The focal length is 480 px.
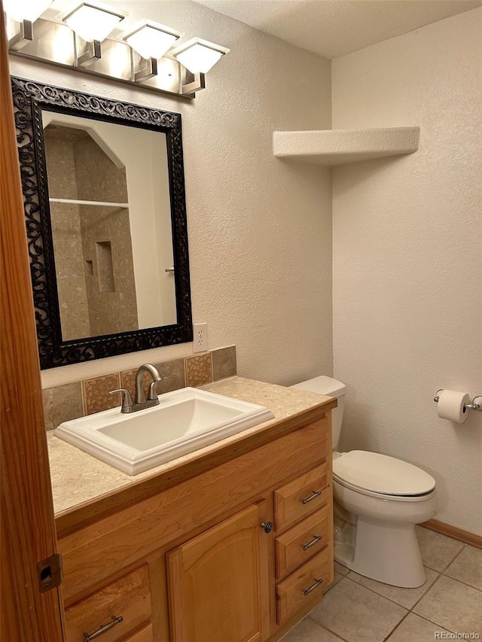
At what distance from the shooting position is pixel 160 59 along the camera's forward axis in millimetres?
1752

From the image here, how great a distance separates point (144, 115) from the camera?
68.4 inches

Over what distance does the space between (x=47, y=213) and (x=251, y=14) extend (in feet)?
4.08

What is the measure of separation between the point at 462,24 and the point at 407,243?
948mm

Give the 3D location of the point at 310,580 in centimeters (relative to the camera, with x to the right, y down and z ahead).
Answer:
(26, 97, 177)

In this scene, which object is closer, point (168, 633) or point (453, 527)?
point (168, 633)

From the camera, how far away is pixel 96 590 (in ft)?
3.73

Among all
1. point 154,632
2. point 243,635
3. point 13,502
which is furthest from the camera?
point 243,635

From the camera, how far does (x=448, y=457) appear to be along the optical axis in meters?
2.31

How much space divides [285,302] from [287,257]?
227 millimetres

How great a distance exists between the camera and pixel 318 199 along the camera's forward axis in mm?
2516

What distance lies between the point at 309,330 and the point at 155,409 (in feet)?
3.71

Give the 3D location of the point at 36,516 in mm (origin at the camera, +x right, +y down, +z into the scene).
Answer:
(-271, 259, 632)

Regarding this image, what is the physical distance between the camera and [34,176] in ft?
4.86

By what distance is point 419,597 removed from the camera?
1937mm

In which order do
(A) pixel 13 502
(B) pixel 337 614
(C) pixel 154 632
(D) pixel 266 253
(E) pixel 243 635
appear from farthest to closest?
(D) pixel 266 253 → (B) pixel 337 614 → (E) pixel 243 635 → (C) pixel 154 632 → (A) pixel 13 502

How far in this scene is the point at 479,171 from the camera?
208cm

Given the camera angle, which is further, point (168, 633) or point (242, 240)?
point (242, 240)

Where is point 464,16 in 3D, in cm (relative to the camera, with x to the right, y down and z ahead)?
(95, -130, 204)

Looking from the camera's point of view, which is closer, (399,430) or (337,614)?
(337,614)

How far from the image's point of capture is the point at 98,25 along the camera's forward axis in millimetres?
1474

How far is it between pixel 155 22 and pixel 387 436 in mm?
2155

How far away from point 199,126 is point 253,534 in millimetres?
1533
